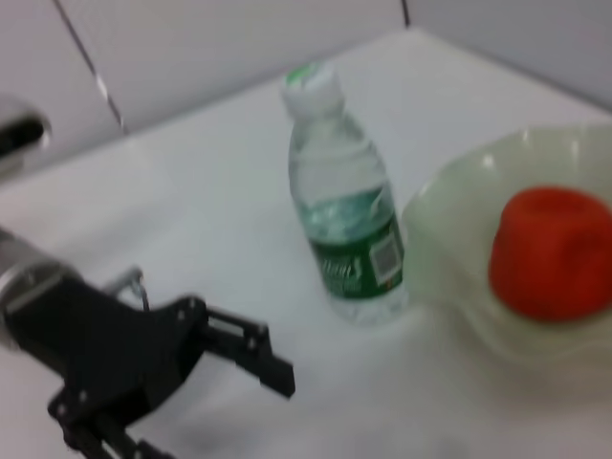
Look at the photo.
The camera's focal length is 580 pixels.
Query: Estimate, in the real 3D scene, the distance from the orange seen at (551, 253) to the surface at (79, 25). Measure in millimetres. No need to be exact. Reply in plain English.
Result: About 585 mm.
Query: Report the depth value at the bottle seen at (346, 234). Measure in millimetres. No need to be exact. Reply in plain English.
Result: Approximately 336 mm.
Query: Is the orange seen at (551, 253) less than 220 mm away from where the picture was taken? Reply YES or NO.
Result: NO
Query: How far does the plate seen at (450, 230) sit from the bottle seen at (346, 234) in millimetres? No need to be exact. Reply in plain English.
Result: I get 101 mm.
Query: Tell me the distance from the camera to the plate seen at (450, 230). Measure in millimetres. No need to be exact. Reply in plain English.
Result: Looks like 402 mm.
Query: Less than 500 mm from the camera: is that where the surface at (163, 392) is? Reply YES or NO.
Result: YES
